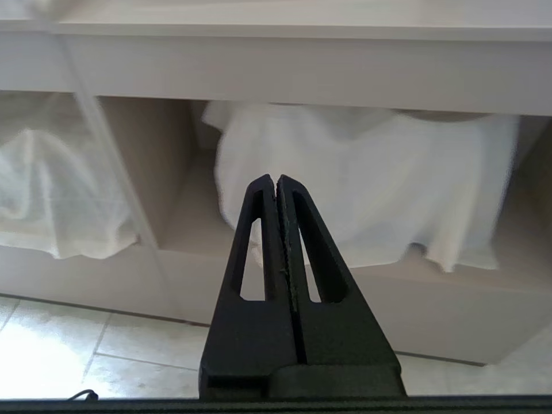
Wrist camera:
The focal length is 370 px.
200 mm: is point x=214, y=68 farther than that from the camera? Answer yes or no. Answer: Yes
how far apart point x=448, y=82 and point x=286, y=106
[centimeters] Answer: About 24.5 cm
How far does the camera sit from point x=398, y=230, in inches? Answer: About 29.3 in
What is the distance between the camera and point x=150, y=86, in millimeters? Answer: About 486 mm
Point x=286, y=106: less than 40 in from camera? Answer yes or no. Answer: Yes
